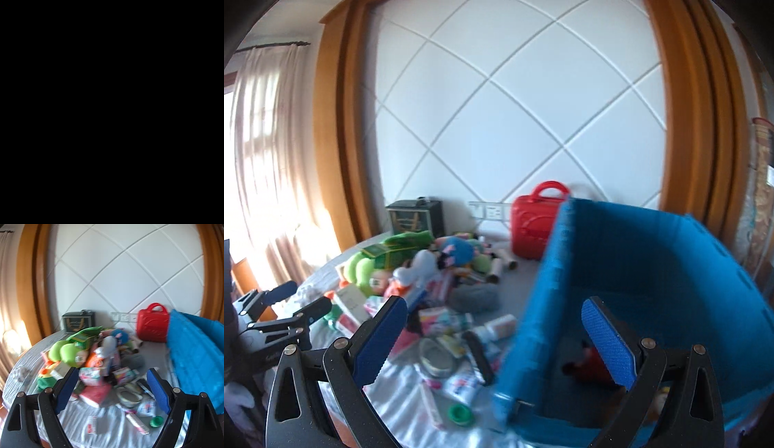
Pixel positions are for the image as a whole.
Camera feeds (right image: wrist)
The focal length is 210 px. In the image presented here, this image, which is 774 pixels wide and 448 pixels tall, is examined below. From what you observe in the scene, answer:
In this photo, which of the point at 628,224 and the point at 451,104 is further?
the point at 451,104

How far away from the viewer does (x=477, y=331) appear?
470 mm

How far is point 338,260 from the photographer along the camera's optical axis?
0.82 meters

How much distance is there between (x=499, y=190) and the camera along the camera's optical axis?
3.014 feet

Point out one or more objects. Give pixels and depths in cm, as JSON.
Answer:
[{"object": "red plush toy", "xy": [594, 362], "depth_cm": 32.6}]

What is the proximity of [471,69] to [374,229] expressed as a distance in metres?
1.05

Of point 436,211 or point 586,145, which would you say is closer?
point 586,145

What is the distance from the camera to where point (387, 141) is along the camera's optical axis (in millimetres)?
949

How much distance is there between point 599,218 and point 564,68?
626 mm

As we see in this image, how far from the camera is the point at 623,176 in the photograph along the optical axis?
746 mm

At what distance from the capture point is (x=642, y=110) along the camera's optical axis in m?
0.60

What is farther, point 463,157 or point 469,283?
point 463,157

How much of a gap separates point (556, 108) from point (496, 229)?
60.4 centimetres

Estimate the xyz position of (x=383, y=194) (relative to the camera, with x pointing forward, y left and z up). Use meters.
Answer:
(1.091, 0.650, 0.225)

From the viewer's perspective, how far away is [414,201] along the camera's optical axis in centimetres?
100.8

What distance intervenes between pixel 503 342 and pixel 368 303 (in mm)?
350

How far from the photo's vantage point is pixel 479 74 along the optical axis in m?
0.72

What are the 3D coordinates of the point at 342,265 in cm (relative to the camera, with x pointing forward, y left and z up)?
(58.9, 53.5, -10.8)
